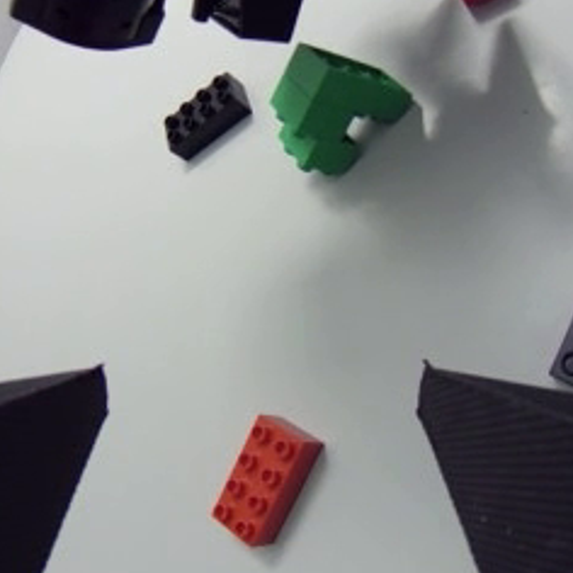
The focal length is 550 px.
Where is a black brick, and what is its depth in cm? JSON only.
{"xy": [207, 117], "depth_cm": 37.4}
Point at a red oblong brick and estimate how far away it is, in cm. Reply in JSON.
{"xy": [265, 479], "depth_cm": 25.1}
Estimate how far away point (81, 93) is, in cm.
55.7
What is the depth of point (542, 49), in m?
0.255
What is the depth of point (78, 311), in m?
0.425
